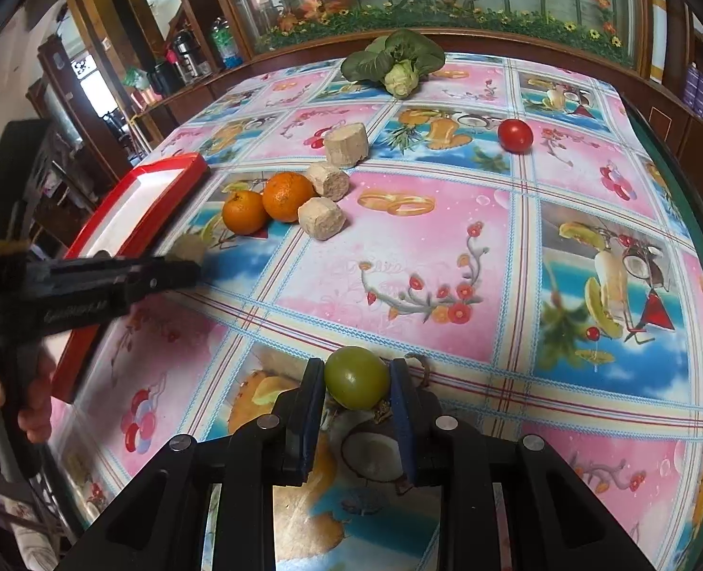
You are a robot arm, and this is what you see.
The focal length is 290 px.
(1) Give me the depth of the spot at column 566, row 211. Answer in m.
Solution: 0.157
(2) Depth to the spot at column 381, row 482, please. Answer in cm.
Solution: 10.2
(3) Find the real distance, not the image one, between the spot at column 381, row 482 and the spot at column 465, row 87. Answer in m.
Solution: 0.414
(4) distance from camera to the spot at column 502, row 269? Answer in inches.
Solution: 5.7
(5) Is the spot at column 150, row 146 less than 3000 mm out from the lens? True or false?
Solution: True
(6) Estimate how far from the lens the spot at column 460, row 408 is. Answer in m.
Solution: 0.112
